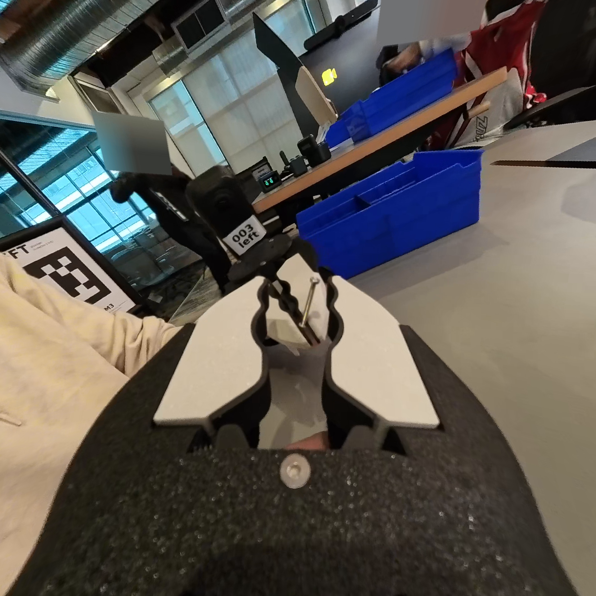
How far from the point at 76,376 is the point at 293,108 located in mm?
4258

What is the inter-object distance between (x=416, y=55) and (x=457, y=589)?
3.868 ft

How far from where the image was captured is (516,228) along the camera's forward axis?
1.115 ft

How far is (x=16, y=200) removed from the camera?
3.364 metres

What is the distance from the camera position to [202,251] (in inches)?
56.04

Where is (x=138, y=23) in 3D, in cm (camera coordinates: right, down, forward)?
(-190.7, -327.4, 298.6)

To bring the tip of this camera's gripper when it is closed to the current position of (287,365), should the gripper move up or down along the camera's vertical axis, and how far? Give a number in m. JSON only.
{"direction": "down", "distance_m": 0.098}

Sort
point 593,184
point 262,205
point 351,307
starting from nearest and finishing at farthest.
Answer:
point 351,307 < point 593,184 < point 262,205

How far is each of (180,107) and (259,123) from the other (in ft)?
4.365

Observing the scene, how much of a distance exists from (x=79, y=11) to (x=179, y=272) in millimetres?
3121

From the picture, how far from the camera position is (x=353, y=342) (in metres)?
0.085

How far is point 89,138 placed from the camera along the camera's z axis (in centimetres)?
370.2

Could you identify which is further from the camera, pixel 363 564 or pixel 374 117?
pixel 374 117

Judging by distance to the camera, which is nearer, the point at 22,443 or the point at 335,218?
the point at 22,443

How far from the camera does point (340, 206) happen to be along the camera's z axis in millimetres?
559

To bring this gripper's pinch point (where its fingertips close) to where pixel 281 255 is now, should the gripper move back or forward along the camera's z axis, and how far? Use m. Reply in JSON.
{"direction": "forward", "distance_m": 0.085}

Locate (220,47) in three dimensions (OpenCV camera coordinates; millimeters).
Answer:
(-1163, -3744, 3740)

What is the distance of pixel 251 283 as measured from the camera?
0.116 m

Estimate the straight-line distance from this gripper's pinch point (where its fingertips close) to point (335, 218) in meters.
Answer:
0.469

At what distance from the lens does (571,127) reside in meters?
0.519

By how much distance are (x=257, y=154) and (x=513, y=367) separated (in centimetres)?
519.2

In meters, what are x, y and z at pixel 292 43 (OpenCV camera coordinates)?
(-0.077, -3.830, 3.760)

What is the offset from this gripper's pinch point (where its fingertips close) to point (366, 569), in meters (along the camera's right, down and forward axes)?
(0.011, 0.051, -0.105)

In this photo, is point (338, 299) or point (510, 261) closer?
point (338, 299)

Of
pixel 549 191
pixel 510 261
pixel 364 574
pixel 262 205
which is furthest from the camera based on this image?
pixel 262 205

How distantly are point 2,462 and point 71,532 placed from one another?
12.50 inches

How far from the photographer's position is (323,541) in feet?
0.134
